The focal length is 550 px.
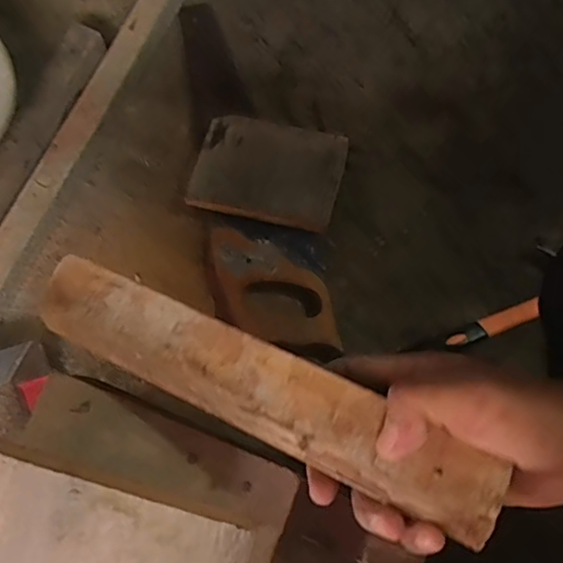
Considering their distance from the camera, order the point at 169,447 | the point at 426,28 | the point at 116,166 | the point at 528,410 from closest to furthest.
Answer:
the point at 528,410, the point at 169,447, the point at 426,28, the point at 116,166

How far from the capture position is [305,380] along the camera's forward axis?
0.300 meters

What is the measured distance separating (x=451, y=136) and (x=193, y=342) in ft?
1.558

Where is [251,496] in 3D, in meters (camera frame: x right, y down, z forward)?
(-0.019, 0.137, 0.351)

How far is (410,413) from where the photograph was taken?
26.3 cm

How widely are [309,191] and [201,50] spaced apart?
0.284 meters

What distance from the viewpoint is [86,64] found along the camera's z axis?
72.0 cm

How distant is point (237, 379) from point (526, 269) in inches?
19.20

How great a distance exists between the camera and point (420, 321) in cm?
64.6

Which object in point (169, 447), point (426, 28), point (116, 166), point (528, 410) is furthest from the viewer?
point (116, 166)

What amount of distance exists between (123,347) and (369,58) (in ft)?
1.671

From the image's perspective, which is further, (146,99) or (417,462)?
(146,99)

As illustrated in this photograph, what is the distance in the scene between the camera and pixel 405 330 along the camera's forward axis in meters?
0.641

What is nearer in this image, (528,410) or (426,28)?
(528,410)

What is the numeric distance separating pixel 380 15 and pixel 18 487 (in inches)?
25.17

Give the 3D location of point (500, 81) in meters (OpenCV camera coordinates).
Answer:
(0.256, -0.234, 0.645)

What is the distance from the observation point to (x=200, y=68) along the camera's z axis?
762mm

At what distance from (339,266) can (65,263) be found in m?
0.374

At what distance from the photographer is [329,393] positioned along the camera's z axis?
296 mm

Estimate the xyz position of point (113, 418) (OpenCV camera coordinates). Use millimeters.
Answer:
(-112, 91, 368)

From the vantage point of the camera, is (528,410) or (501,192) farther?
(501,192)

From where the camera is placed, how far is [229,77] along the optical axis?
0.751 metres

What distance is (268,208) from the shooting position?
2.140 ft
